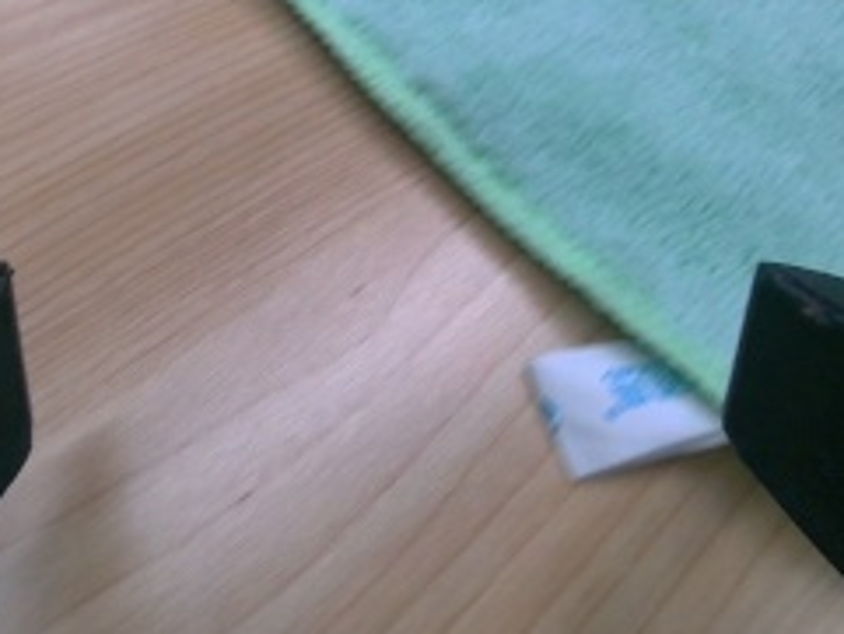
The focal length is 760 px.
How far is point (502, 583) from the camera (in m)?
0.11
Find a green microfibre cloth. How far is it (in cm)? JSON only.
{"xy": [733, 75], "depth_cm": 16.1}
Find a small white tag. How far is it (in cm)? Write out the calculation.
Position in the image: (625, 411)
Edges: (549, 420), (688, 386)
Size in the image = sqrt((688 - 549)^2 + (420 - 386)^2) = 143 px
Real size: about 2.4 cm
Depth = focal length * real size / size in the image = 760 * 2.4 / 143 = 12.8 cm
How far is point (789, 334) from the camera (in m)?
0.08
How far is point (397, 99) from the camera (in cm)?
15.1
